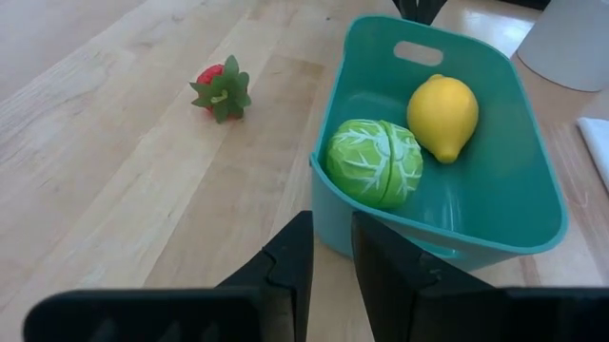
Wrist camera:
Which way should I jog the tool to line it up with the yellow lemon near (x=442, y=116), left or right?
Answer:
right
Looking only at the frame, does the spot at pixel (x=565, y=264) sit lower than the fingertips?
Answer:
yes
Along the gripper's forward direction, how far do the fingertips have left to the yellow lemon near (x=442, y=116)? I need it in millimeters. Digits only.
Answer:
91
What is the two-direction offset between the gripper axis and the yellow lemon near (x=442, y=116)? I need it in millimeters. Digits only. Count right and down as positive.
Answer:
[72, -25]
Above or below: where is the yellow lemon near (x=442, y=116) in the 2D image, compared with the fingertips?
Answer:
above
